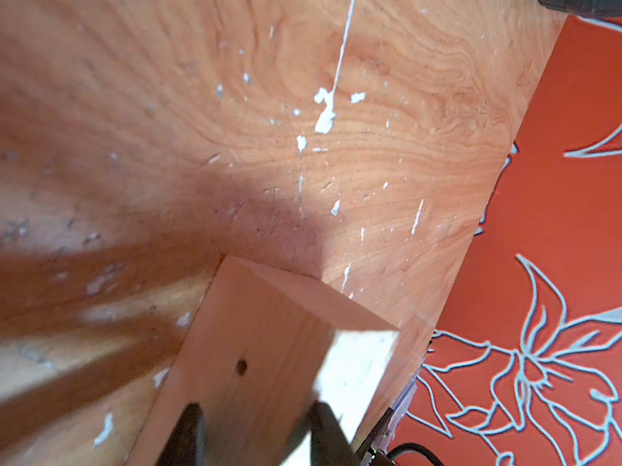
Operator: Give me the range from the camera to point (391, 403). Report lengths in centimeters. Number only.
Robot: 58.7
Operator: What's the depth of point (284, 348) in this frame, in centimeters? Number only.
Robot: 9.6
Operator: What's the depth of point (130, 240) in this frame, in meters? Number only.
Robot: 0.076
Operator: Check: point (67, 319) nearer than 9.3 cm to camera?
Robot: Yep.
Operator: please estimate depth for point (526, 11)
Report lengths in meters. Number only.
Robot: 0.318
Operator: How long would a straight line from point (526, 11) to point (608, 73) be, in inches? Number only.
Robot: 15.7
